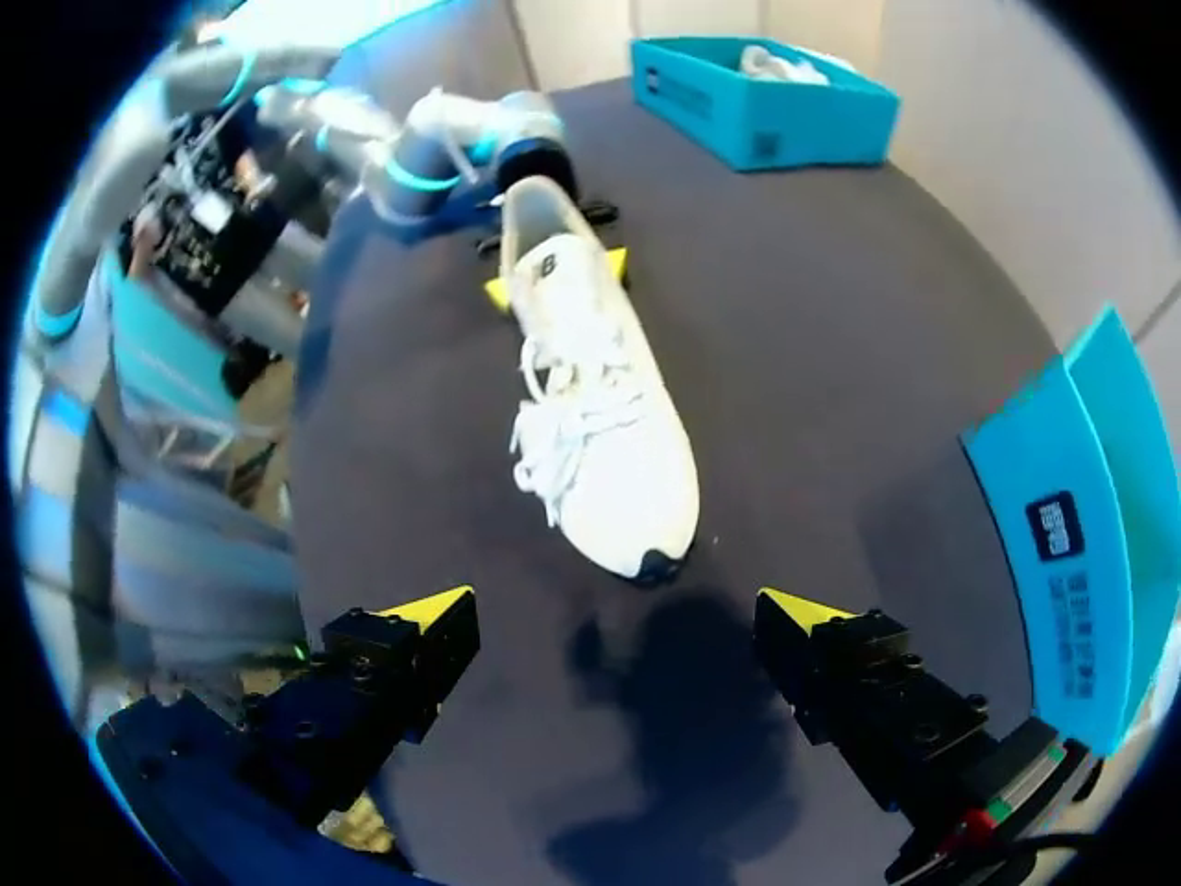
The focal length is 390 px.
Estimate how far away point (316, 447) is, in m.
0.336
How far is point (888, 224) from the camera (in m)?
0.335
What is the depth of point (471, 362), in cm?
33.4
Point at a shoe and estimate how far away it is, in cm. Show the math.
Location: (600, 442)
Endpoints: (520, 410), (652, 355)
Size in the image = √((652 − 520)² + (410 − 355)²) = 143 px
True size ≈ 8.5 cm
Distance = focal length × true size / size in the image = 390 × 8.5 / 143 = 23.2 cm
